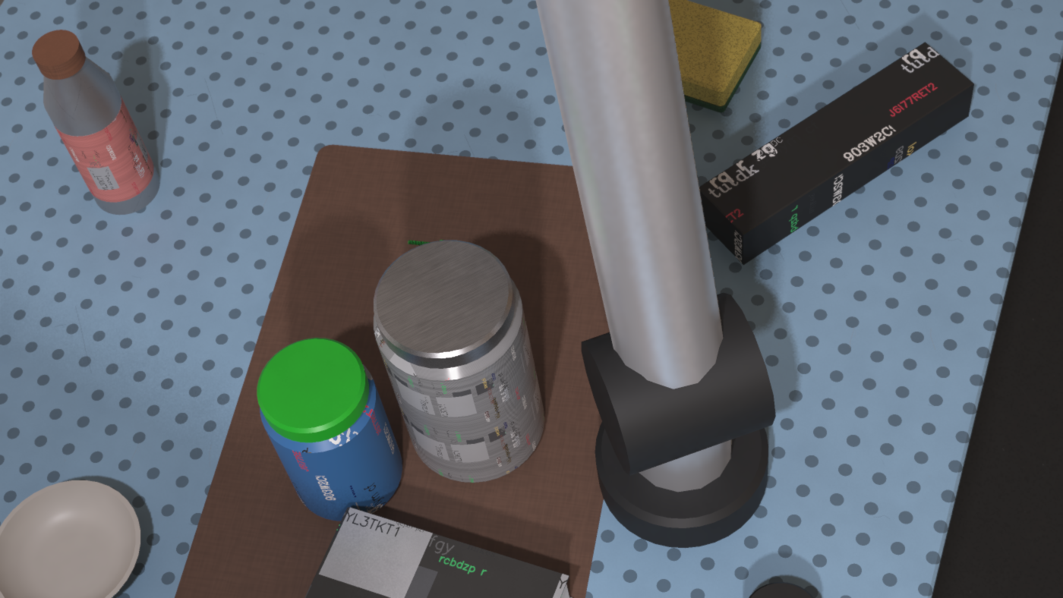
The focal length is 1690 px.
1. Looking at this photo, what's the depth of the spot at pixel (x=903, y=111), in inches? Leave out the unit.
43.2
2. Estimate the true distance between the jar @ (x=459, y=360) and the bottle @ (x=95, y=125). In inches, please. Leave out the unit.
13.2
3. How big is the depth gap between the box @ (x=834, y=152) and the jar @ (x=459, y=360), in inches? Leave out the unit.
7.1
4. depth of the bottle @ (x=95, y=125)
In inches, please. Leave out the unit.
42.8
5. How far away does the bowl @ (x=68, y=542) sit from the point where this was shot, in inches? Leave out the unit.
40.4
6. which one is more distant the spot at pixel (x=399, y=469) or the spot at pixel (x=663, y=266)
spot at pixel (x=399, y=469)
